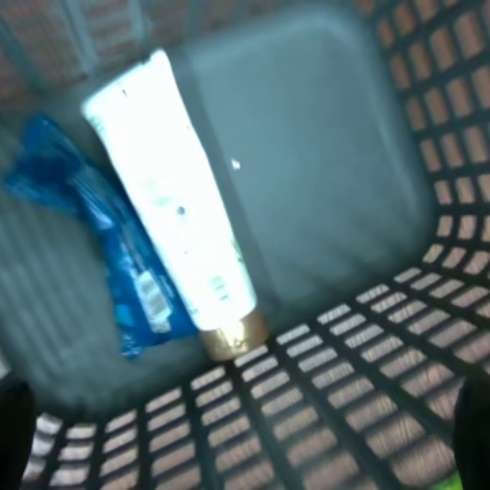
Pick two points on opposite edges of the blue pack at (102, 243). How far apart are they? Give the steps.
Real size ≈ 17.4 cm
Edges: (24, 132), (169, 337)
Size in the image = sqrt((169 - 24)^2 + (337 - 132)^2) = 251 px
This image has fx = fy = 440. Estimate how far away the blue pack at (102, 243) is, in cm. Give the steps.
Distance = focal length * real size / size in the image = 440 * 17.4 / 251 = 30.5 cm
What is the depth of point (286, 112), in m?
0.356
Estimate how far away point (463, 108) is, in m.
0.308
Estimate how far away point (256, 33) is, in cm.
34.5
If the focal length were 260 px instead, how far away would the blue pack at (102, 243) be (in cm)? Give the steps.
Distance = focal length * real size / size in the image = 260 * 17.4 / 251 = 18.0 cm
